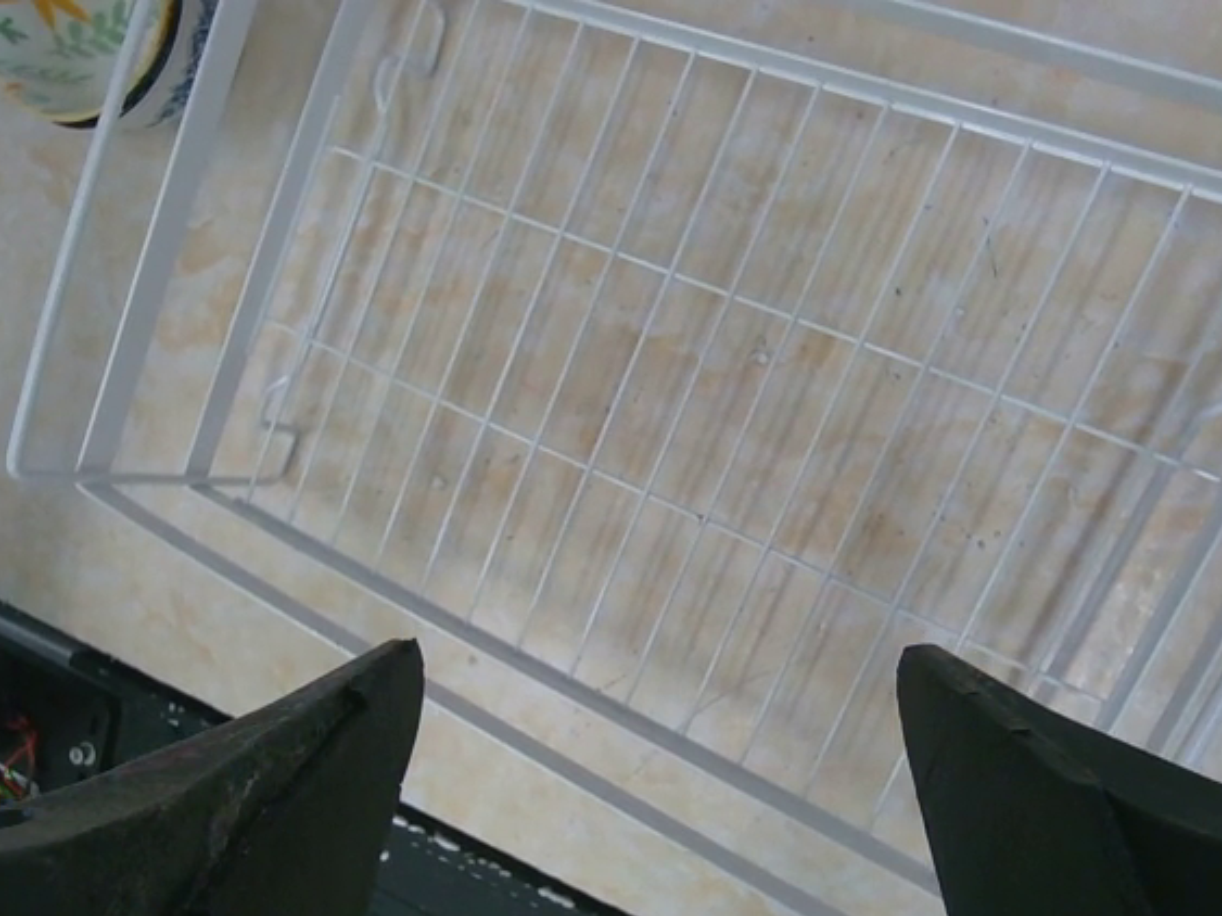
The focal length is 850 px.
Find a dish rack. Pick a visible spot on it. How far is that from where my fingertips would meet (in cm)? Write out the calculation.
Where the fingertips would meet: pixel (660, 643), depth ~ 14.9 cm
Dish rack: pixel (708, 370), depth ~ 37.8 cm
Forward = object depth - fingertip depth = 37.8 - 14.9 = 22.9 cm
Right of the fingertips ~ 1.6 cm
Down from the fingertips ~ -9.0 cm
Total distance = sqrt(forward**2 + right**2 + down**2) = sqrt(22.9**2 + 1.6**2 + (-9.0)**2) = 24.7 cm
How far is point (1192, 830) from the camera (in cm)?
6.6
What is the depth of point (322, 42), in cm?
43.4
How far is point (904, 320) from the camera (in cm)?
35.1
